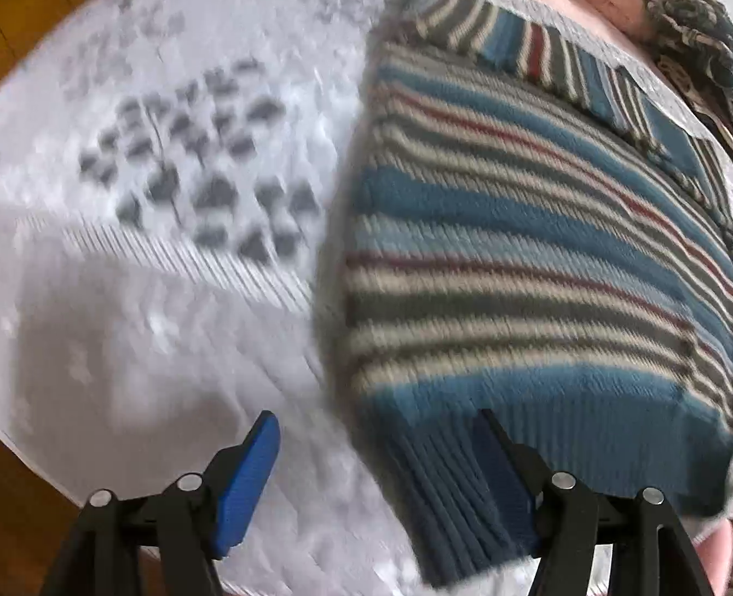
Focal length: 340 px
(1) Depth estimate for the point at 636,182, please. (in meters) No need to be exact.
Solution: About 0.23 m from the camera.
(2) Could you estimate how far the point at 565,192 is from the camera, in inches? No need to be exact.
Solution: Roughly 8 in from the viewpoint.
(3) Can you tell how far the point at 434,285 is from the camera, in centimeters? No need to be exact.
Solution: 17 cm, roughly.
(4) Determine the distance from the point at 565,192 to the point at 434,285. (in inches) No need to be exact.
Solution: It's about 5 in.
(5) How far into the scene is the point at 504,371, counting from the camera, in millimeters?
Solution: Around 164 mm.
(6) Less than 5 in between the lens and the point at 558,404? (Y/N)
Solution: N
